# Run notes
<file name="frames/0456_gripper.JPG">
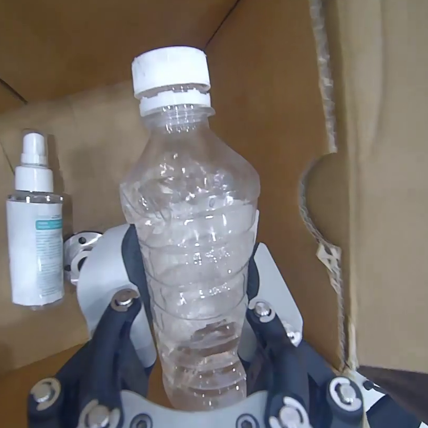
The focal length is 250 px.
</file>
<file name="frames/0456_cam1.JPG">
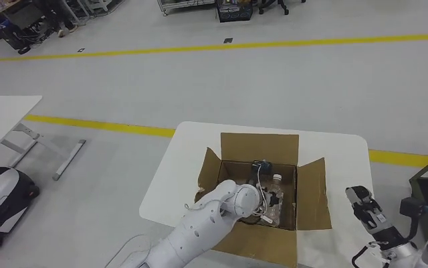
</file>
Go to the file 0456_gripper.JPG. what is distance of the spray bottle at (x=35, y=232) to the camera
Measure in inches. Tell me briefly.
The depth is 7.4 inches.
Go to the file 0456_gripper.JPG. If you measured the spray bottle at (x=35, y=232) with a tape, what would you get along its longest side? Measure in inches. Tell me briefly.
About 5.4 inches.
